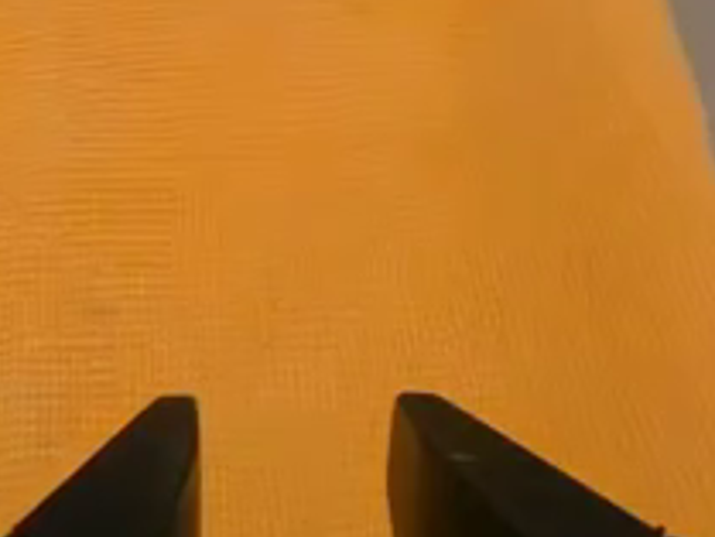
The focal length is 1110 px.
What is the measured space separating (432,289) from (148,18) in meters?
0.07

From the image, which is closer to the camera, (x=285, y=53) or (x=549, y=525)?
(x=549, y=525)

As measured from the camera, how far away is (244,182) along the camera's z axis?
0.588ft

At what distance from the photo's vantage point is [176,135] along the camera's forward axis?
0.601ft

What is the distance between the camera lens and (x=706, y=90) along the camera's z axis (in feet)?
0.65

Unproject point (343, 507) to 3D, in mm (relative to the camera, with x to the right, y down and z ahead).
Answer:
(-2, 33, 154)

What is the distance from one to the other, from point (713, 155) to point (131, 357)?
0.10 m

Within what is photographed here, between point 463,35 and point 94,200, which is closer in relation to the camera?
point 94,200

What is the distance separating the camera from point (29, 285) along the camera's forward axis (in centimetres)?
16.8

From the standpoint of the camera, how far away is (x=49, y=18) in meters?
0.20

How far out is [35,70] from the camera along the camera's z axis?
0.19m

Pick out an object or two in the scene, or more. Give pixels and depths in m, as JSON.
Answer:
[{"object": "cloth", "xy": [145, 94], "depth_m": 0.187}]

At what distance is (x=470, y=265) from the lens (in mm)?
176

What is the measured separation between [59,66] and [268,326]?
6.3 cm

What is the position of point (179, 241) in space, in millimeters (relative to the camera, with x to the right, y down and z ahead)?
(-28, -4, 173)

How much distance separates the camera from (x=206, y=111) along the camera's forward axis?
18.6cm

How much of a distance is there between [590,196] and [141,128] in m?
0.07

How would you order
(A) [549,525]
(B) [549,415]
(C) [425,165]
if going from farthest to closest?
(C) [425,165]
(B) [549,415]
(A) [549,525]
